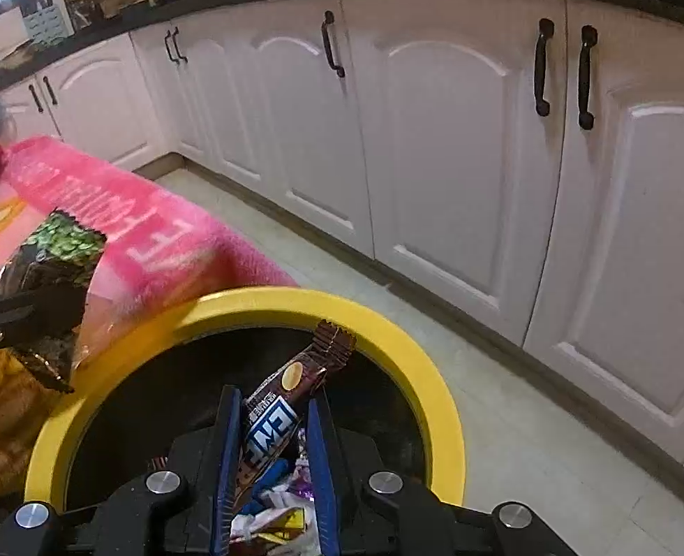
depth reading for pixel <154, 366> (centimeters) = 30.4
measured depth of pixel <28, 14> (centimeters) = 137.4
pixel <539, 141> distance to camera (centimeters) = 51.5
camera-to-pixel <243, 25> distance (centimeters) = 85.5
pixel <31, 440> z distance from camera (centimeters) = 22.9
